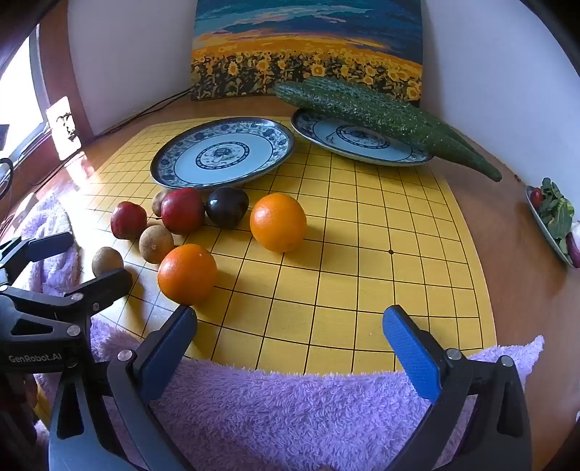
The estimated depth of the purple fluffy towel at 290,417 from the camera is 7.0 cm.
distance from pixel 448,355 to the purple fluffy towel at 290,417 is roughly 6.5 cm
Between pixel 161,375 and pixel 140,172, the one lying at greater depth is pixel 140,172.
